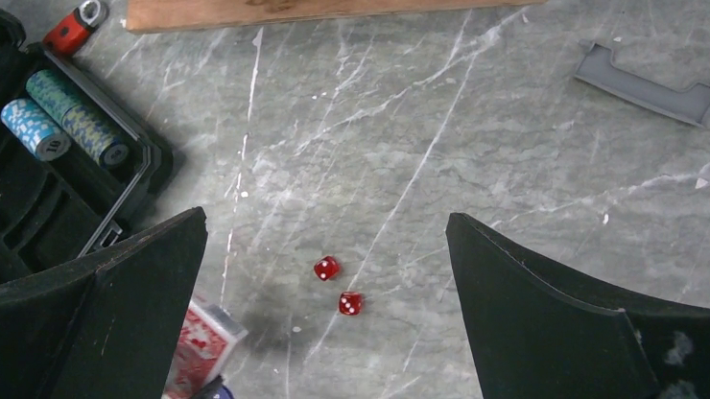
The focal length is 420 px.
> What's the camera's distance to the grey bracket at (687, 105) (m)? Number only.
0.331
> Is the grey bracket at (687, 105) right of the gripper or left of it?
right
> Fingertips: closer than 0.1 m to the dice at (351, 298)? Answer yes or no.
No
